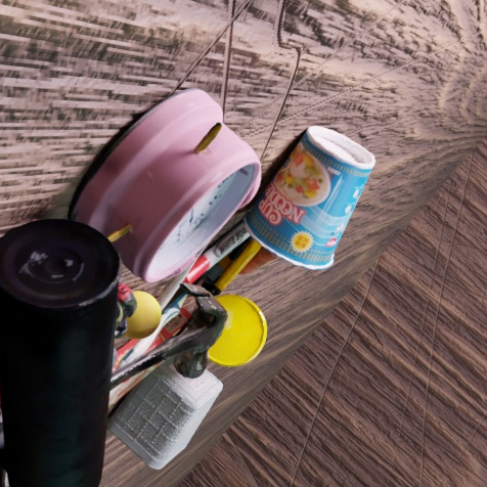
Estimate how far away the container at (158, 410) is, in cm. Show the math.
Edges: (205, 355), (123, 443)
Physical size ≈ 14.8 cm
Size in the image = √((205 − 123)² + (443 − 355)²) = 120 px
Focal length ≈ 940 px
Depth = focal length × physical size / size in the image = 940 × 14.8 / 120 = 115.9 cm
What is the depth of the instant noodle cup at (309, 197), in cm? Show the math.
Edges: (342, 133), (280, 258)
Physical size ≈ 13.1 cm
Size in the image = √((342 − 280)² + (258 − 133)²) = 140 px
Depth = focal length × physical size / size in the image = 940 × 13.1 / 140 = 88.0 cm
